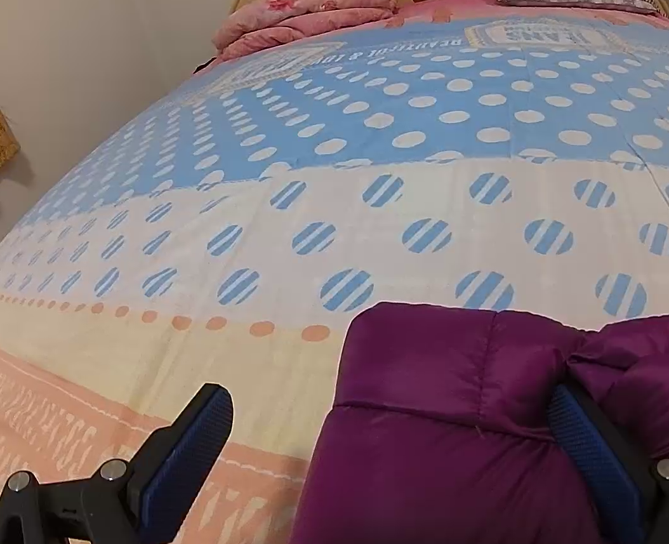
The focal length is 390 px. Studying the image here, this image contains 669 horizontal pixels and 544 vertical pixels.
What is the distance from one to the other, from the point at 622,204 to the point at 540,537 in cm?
21.5

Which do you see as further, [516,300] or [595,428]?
[516,300]

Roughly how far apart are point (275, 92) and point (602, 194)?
19.80 inches

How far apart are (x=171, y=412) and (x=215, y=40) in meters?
1.238

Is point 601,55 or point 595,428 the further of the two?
point 601,55

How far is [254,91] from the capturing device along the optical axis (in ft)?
2.007

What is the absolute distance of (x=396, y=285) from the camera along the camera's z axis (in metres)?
0.200

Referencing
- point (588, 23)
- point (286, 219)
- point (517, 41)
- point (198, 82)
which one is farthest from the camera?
point (198, 82)

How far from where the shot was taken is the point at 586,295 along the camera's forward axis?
6.26 inches

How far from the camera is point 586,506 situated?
6.3 cm

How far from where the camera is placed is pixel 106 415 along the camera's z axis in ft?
0.623

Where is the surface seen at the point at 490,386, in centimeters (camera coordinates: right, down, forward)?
(3.9, 2.9, 9.1)

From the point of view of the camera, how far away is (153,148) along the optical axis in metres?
0.542

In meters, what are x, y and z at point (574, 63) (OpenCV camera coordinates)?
(0.308, -0.283, 0.393)

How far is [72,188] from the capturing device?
57.4 centimetres

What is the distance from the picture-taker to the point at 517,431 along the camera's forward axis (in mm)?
83

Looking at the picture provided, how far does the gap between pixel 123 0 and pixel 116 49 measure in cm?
29.5
